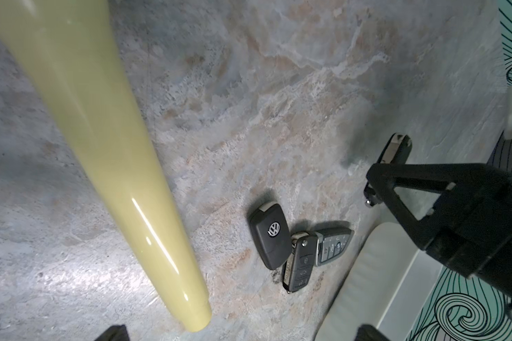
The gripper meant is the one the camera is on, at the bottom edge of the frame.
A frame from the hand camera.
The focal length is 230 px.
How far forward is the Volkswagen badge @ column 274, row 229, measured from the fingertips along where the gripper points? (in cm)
10.8
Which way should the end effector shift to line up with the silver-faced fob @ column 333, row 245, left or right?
right
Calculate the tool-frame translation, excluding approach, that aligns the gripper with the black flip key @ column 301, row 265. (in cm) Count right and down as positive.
[6.5, 7.3]
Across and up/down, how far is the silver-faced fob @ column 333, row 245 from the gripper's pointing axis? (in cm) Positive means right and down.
[10.9, 7.2]
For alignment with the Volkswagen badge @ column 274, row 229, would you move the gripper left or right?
right
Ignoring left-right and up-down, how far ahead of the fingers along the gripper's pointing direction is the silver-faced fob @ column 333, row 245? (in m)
0.157
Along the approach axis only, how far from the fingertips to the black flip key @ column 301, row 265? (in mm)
124
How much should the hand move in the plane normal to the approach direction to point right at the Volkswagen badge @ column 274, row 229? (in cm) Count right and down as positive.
[3.1, 2.1]
